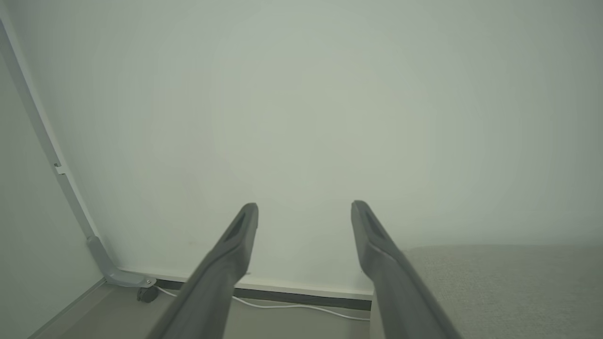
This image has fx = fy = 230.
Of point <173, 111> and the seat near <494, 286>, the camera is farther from point <173, 111>.
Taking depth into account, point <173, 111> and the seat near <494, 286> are 71.7 cm apart.
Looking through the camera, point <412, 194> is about 53.6 cm away.
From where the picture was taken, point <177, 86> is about 54.4 cm away.
